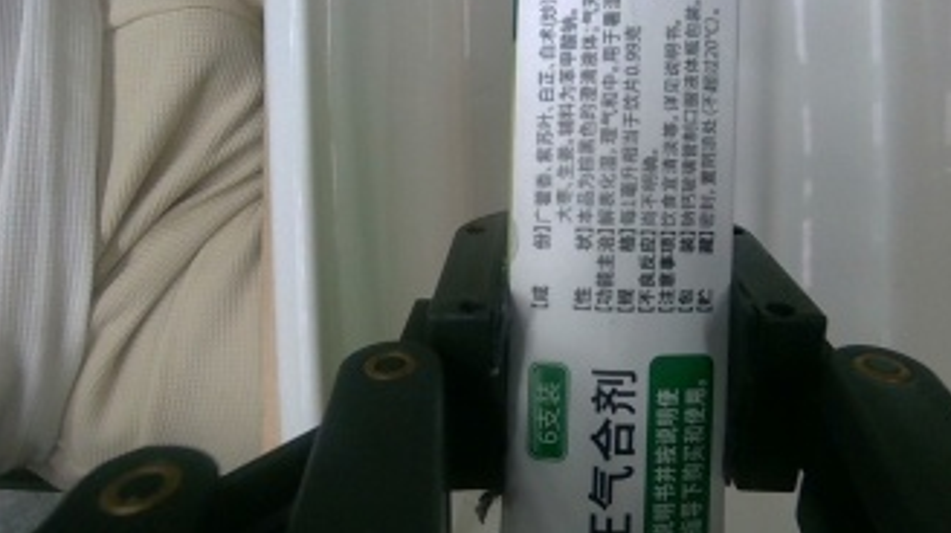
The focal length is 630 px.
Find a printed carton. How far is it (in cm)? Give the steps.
Position in the image: (624, 108)
Edge pixels: (507, 234), (730, 240)
Apparent size = sqrt((730 - 507)^2 + (240 - 234)^2) = 223 px
True size: about 2.9 cm
Distance = focal length * true size / apparent size = 630 * 2.9 / 223 = 8.2 cm
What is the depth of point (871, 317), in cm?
23.2
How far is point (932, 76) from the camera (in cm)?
22.8
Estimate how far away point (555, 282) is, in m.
0.081
